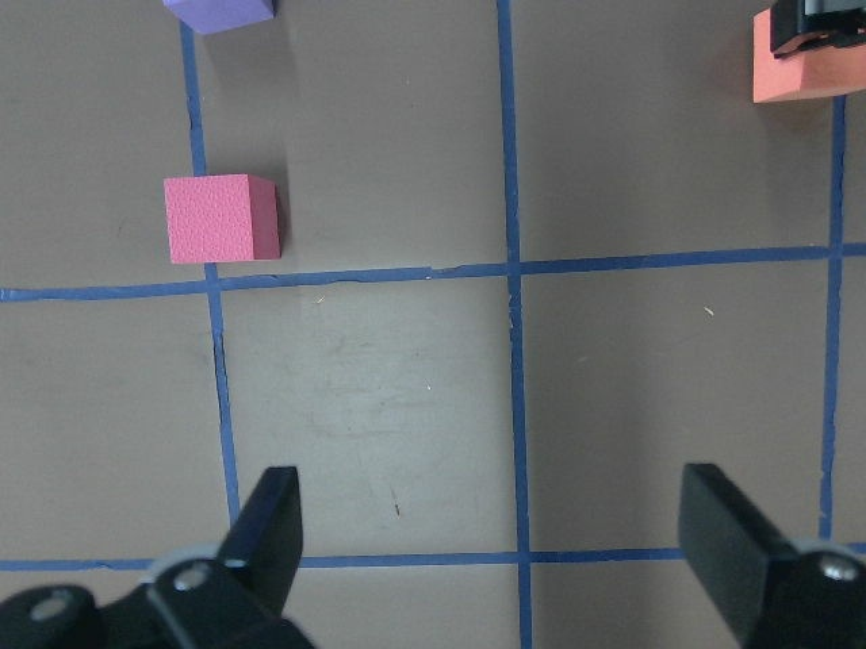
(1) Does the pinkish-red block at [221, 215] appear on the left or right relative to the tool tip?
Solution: left
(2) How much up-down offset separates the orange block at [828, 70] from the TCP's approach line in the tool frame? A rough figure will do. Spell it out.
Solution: up by fourteen centimetres
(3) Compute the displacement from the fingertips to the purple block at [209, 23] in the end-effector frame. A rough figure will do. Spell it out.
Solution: left by nineteen centimetres, up by nineteen centimetres, forward by thirty-five centimetres
